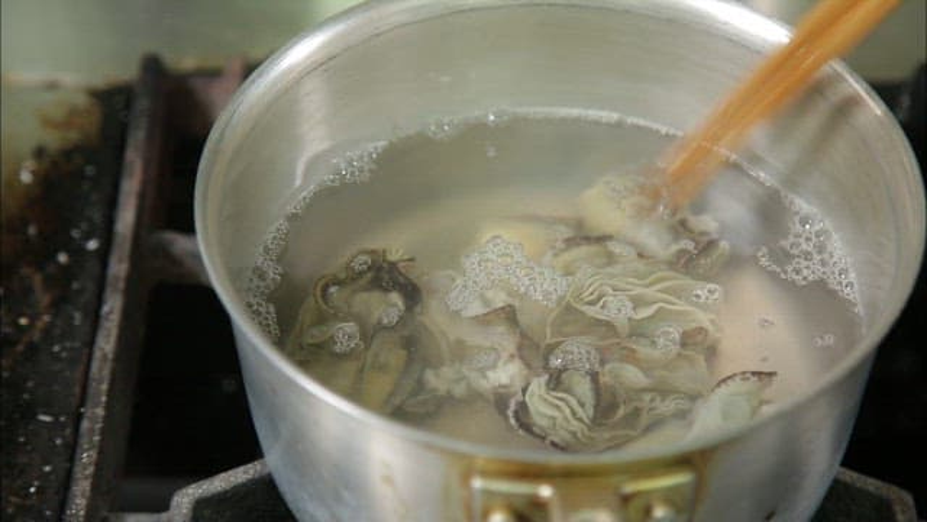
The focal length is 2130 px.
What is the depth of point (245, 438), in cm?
66.7
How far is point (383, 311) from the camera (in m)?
0.58
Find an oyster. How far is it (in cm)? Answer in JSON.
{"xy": [638, 309], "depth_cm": 57.5}
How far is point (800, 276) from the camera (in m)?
0.59
